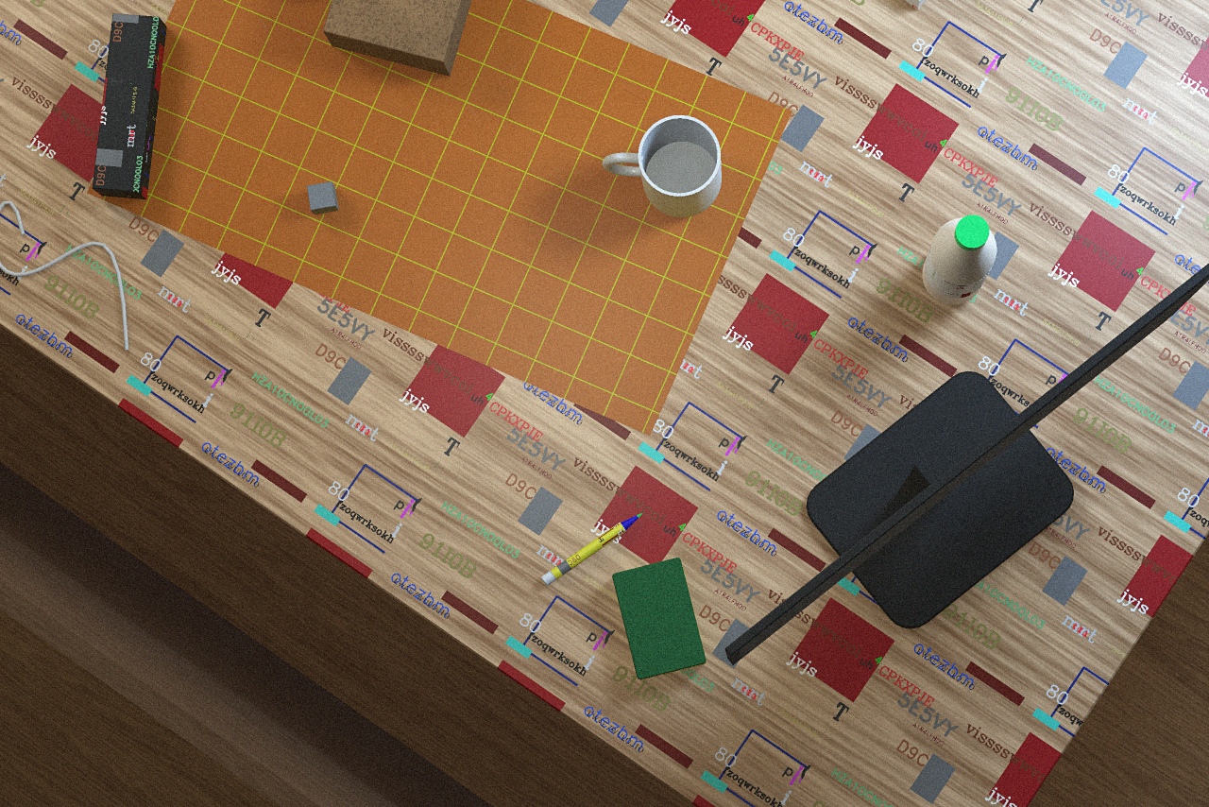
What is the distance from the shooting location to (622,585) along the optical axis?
2594 millimetres

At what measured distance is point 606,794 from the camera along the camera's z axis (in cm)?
345.0

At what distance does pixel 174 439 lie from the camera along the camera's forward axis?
104.82 inches

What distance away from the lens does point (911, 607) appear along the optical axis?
259.5 centimetres

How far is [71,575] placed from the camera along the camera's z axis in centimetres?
281.0

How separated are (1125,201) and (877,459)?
0.352m

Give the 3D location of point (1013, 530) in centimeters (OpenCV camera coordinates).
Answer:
(39.3, 12.2, 259.9)

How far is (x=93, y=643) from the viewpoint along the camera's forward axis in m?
2.392

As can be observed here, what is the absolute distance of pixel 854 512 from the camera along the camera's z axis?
260.9cm

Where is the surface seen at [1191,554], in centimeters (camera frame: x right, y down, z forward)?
(56.4, 14.5, 259.7)

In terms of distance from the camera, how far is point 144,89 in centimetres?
266.6

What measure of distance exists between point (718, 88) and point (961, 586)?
0.545 m

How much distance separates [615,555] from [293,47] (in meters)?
0.602

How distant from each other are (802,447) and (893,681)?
24.2cm
